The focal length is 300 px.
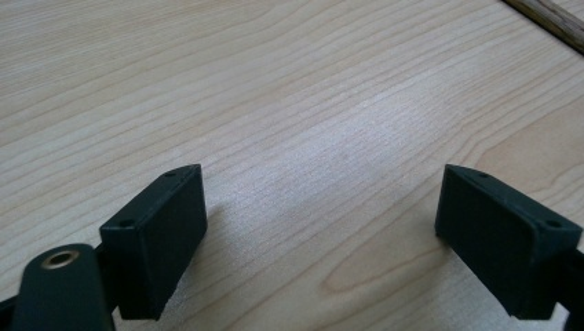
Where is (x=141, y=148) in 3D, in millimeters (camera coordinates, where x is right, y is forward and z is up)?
(-58, 115, 7)

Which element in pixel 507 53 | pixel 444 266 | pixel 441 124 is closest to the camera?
pixel 444 266

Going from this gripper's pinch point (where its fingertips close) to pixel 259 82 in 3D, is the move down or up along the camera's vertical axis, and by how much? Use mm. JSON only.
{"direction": "up", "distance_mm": 44}

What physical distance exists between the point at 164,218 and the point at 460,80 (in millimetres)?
133

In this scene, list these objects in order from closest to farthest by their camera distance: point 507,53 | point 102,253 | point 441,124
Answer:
1. point 102,253
2. point 441,124
3. point 507,53

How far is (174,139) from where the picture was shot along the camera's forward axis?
0.117 m

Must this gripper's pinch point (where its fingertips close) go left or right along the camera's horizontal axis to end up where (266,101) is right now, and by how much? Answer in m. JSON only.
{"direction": "left", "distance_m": 0.020}

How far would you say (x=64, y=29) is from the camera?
0.487 ft

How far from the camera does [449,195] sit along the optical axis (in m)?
0.083

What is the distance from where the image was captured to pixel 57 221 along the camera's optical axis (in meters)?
0.101

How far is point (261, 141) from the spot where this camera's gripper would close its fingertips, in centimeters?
2.8

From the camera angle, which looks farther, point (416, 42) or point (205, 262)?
point (416, 42)

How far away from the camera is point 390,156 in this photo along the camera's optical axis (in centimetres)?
11.4

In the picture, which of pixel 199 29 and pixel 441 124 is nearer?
pixel 441 124

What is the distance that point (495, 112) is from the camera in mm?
124

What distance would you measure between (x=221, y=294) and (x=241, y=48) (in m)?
0.108

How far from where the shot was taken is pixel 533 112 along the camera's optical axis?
0.125 meters

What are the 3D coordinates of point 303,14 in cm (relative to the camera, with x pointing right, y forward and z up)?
(0.6, 15.5, 7.8)

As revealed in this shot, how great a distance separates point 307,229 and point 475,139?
0.077m

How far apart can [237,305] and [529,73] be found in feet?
0.515

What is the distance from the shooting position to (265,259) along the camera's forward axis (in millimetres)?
95

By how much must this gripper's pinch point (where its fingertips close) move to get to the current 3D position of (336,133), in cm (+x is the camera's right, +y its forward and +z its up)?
(0.8, 0.5, 2.0)

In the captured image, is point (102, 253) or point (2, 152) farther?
point (2, 152)

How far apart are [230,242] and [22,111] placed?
0.107 m

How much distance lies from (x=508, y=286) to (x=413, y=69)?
0.330 feet

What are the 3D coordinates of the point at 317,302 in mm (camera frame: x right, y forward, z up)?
(8, 89, -41)

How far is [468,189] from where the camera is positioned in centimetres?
7.5
